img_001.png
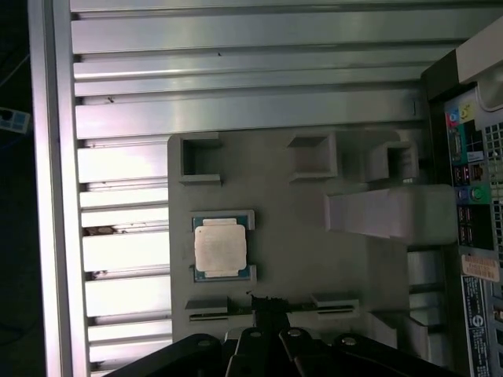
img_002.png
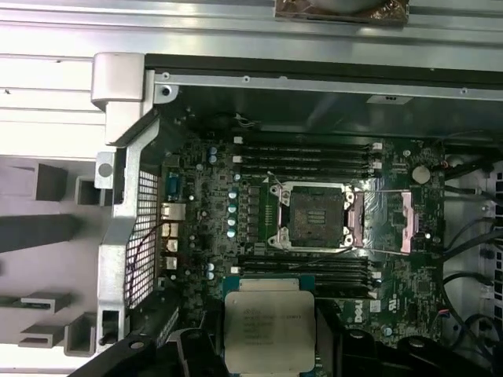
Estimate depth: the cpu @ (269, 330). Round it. 0.15 m.
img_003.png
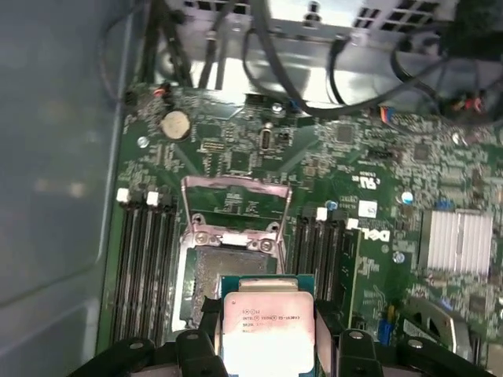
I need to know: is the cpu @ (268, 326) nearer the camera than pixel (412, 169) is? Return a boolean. True
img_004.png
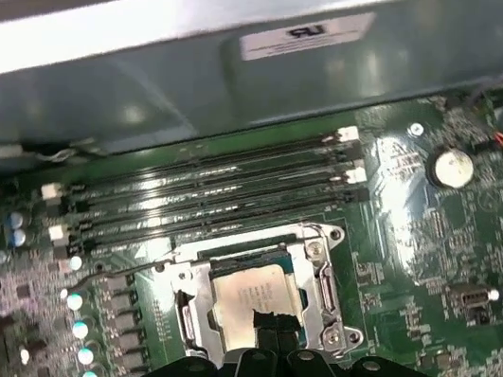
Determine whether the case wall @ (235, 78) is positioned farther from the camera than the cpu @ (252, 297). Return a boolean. False
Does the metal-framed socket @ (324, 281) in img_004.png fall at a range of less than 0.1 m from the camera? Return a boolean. False
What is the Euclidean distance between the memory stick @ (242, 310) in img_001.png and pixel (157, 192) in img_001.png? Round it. 0.13 m.
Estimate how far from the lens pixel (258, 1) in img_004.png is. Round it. 0.08 m.
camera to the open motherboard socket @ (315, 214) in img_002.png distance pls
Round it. 0.34 m.
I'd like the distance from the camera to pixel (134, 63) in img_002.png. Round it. 0.19 m.
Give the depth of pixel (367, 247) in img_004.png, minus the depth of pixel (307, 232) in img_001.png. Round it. -0.08 m.
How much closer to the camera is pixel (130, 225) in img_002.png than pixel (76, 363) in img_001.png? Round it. 0.07 m.
